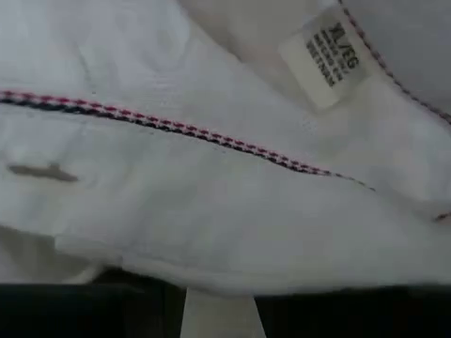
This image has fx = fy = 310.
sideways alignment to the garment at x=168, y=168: left: 17 millimetres
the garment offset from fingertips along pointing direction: 20 millimetres
